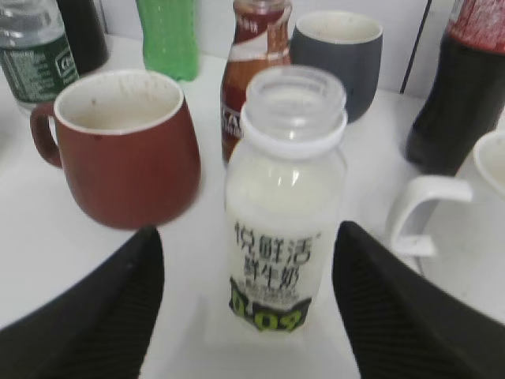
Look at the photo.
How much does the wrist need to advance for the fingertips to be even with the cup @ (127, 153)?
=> 4.2 inches
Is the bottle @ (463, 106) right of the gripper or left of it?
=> Right
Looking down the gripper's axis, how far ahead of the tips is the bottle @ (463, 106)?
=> 6.5 inches
